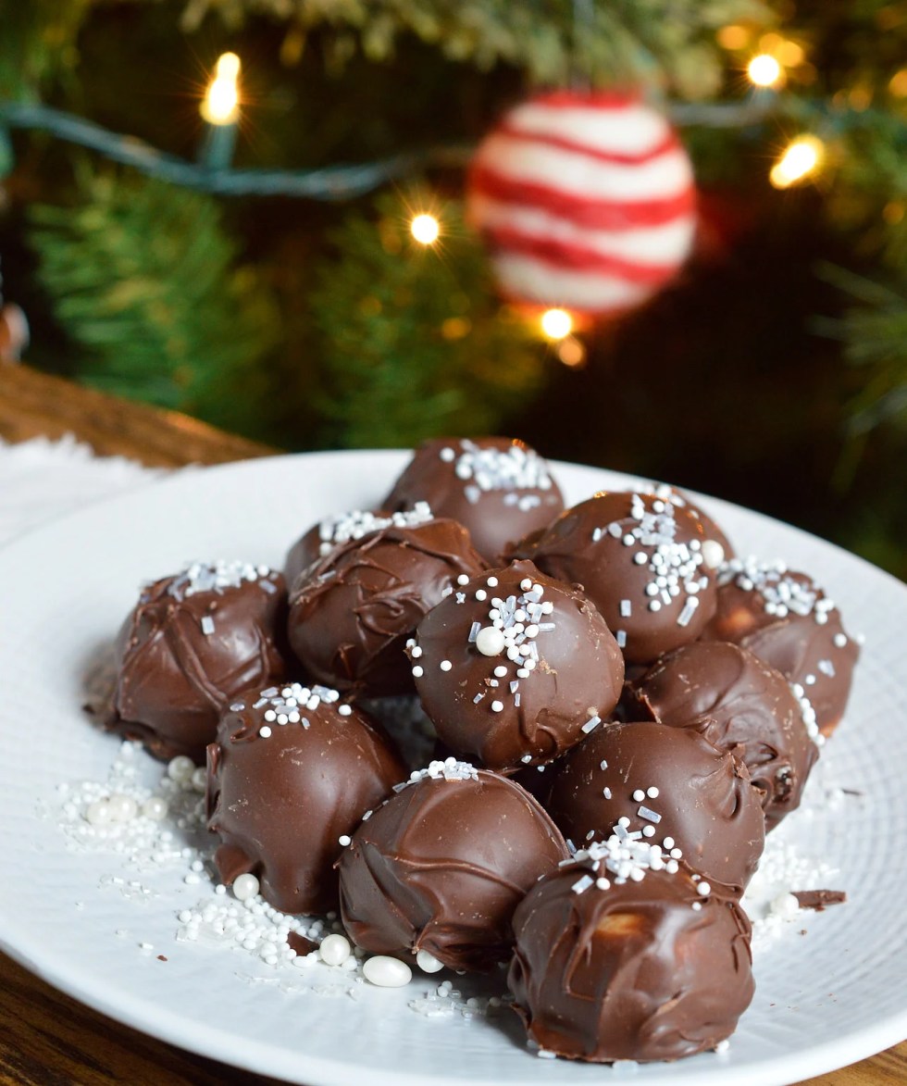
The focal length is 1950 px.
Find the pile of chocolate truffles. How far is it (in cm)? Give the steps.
Pixel: (530, 720)
Edges: (129, 622), (780, 817)
Apparent span = sqrt((780 - 129)^2 + (817 - 622)^2) = 680 px
Physical span: about 12.1 cm
Depth = focal length * physical span / apparent span = 1950 * 12.1 / 680 = 34.7 cm
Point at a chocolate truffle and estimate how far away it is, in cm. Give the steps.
Pixel: (630, 959)
Edges: (517, 948), (750, 970)
Apparent span = sqrt((750 - 517)^2 + (970 - 948)^2) = 234 px
Physical span: about 3.7 cm
Depth = focal length * physical span / apparent span = 1950 * 3.7 / 234 = 30.8 cm
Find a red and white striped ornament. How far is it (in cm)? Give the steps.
Pixel: (582, 201)
Edges: (480, 144), (684, 257)
Apparent span = sqrt((684 - 480)^2 + (257 - 144)^2) = 233 px
Physical span: about 5.6 cm
Depth = focal length * physical span / apparent span = 1950 * 5.6 / 233 = 46.9 cm
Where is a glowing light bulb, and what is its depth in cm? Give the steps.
Pixel: (223, 93)
Edges: (217, 124), (230, 54)
Apparent span = sqrt((230 - 217)^2 + (124 - 54)^2) = 71 px
Physical span: about 1.8 cm
Depth = focal length * physical span / apparent span = 1950 * 1.8 / 71 = 49.4 cm
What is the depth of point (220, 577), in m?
0.382
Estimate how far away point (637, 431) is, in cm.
58.8
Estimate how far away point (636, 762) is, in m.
0.338
